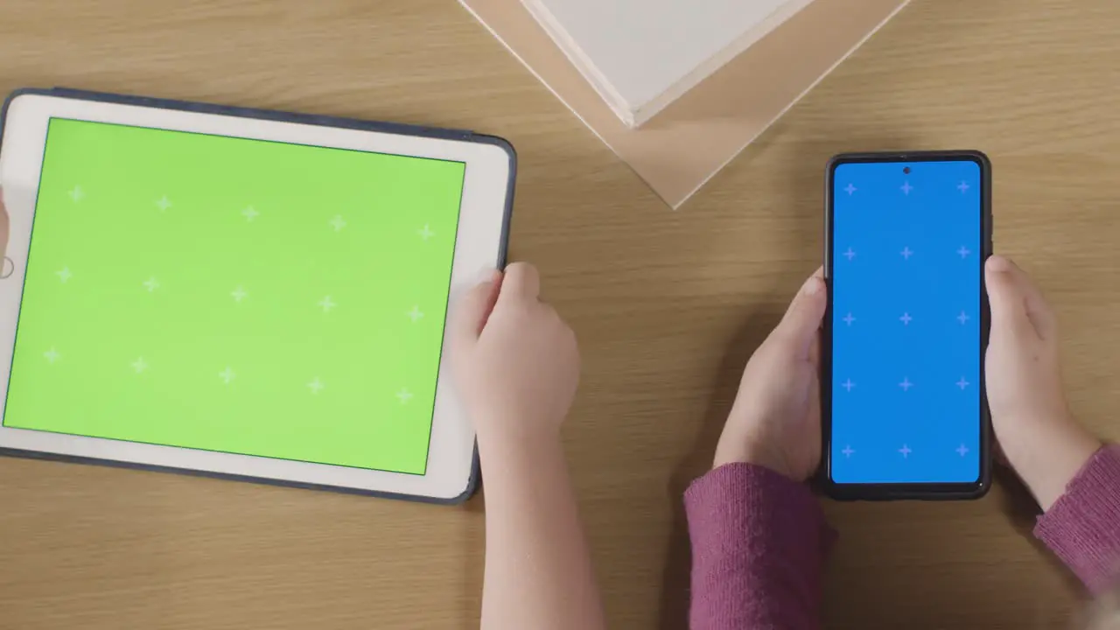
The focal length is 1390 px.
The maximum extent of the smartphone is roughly 162 mm.
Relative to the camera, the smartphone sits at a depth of 656 mm.
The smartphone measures 76 mm across.
